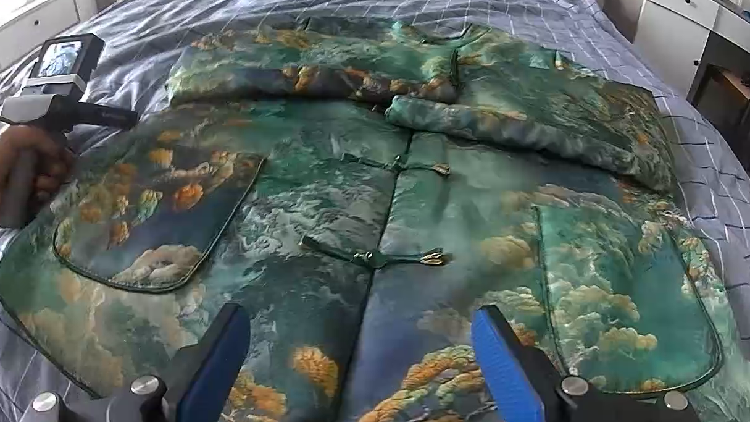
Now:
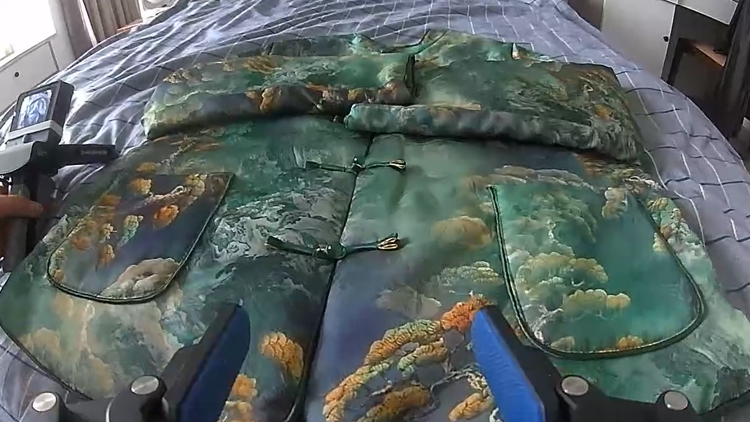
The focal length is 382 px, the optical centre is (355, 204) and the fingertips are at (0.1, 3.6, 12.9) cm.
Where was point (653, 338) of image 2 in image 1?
[674, 383]
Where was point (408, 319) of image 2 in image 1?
[448, 343]
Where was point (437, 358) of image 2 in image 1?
[475, 387]
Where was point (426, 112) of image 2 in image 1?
[471, 115]
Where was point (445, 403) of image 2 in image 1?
out of view
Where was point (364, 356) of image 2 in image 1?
[402, 380]
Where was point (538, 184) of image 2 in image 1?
[581, 209]
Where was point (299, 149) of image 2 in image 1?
[336, 138]
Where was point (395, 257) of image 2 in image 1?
[438, 274]
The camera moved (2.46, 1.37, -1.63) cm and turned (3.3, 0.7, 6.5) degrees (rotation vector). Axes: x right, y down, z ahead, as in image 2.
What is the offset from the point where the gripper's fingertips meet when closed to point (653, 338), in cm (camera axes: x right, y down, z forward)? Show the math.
Match in image 1: (674, 383)
Lens distortion: too large to triangulate
Depth ≈ 15.2 cm
Right of the camera ≈ 16.4 cm
Down from the camera ≈ 7.4 cm
Offset = (right, down, depth) - fingertips = (16.4, 7.4, 15.2) - (0.1, 3.6, 12.9) = (16.3, 3.8, 2.3) cm
Between the fingers? no
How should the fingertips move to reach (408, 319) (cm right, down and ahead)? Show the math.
Match in image 1: (448, 343)
Lens distortion: too large to triangulate
Depth ≈ 18.4 cm
Right of the camera ≈ 2.6 cm
Down from the camera ≈ 5.7 cm
Offset = (right, down, depth) - fingertips = (2.6, 5.7, 18.4) - (0.1, 3.6, 12.9) = (2.5, 2.1, 5.5) cm
Between the fingers? no
